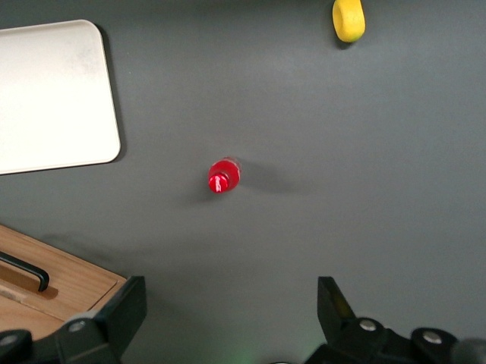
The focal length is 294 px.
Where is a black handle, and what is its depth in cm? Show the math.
Pixel: (31, 270)
Endpoints: (7, 253), (48, 285)
Size in pixels = √((48 - 7)² + (285 - 253)²) = 52 px
Real size ≈ 9.3 cm
Distance from the camera = focal length × real size / size in pixels = 294 × 9.3 / 52 = 52.6 cm
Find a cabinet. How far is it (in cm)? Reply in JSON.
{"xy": [68, 284], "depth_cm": 54.5}
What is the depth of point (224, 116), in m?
0.577
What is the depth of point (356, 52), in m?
0.554
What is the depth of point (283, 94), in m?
0.568
